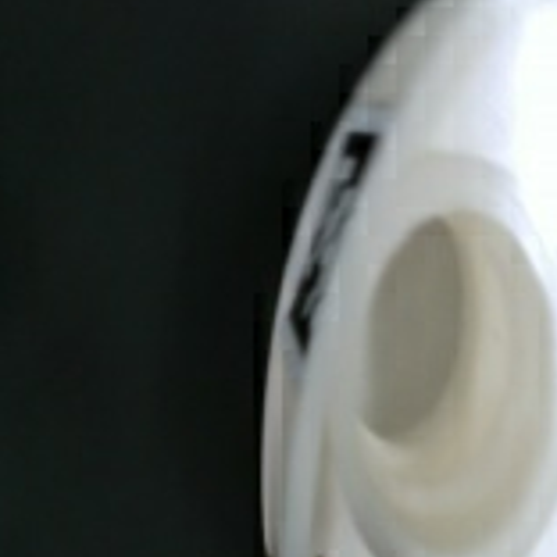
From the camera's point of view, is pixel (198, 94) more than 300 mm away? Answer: No
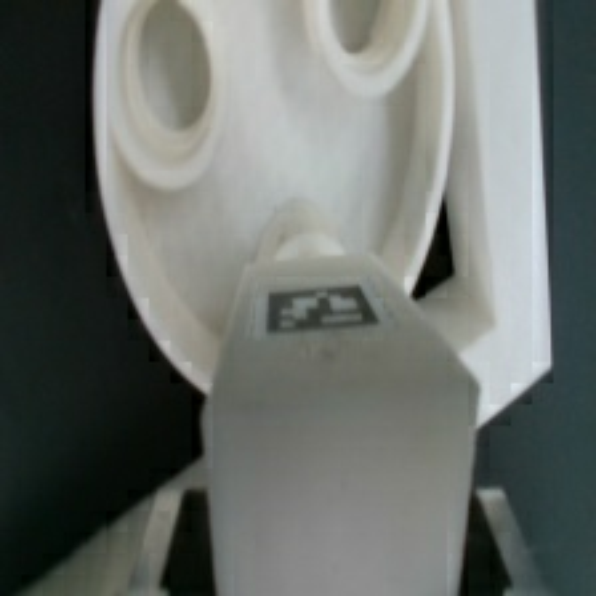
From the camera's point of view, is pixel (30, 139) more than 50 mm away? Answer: Yes
